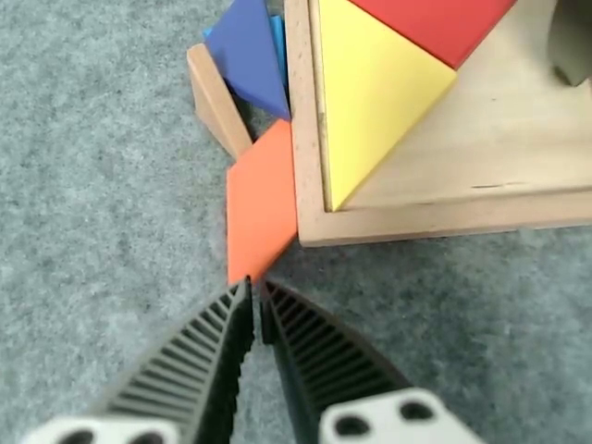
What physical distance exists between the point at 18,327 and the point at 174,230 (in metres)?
0.06

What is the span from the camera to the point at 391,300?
0.441 feet

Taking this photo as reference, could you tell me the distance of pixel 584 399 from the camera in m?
0.12

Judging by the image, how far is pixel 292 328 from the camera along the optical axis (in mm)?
103

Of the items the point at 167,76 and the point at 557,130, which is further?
the point at 167,76

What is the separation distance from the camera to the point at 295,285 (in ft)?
0.46

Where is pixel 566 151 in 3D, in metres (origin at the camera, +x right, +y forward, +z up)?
(0.089, 0.134, 0.021)

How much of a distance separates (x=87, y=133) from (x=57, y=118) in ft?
0.05

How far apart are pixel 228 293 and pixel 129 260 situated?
0.178 feet

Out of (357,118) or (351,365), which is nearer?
(351,365)

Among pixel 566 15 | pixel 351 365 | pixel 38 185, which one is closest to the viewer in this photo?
pixel 351 365

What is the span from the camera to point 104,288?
0.485 ft

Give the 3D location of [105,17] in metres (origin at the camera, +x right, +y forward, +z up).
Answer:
(-0.076, 0.178, 0.084)

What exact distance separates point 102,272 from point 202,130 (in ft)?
0.21

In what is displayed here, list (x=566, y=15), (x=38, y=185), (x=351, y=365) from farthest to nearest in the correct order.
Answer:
1. (x=38, y=185)
2. (x=566, y=15)
3. (x=351, y=365)

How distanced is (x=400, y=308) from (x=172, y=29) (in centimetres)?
14.0

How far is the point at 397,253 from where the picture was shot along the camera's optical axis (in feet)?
0.45

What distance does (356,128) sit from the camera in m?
0.14

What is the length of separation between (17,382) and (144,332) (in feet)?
0.16

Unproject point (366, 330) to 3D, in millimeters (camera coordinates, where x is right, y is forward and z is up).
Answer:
(25, 133, -36)

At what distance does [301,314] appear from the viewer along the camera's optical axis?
108 mm

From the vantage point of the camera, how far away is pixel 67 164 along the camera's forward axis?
16.2 cm

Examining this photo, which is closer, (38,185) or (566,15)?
(566,15)
